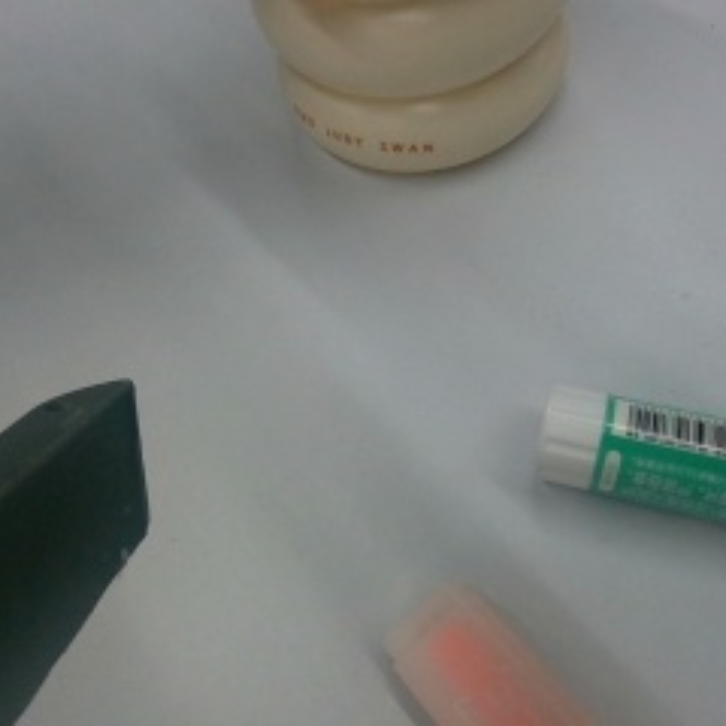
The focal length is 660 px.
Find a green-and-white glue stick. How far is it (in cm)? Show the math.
Location: (663, 446)
Edge pixels: (651, 505), (674, 405)
Span in the image = sqrt((674 - 651)^2 + (505 - 405)^2) = 103 px
Physical span ≈ 2.4 cm
Depth = focal length * physical span / span in the image = 660 * 2.4 / 103 = 15.4 cm
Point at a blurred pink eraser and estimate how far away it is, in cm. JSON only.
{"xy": [485, 648], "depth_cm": 14.4}
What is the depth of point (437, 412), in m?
0.189
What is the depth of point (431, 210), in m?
0.222
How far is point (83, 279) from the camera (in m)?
0.231
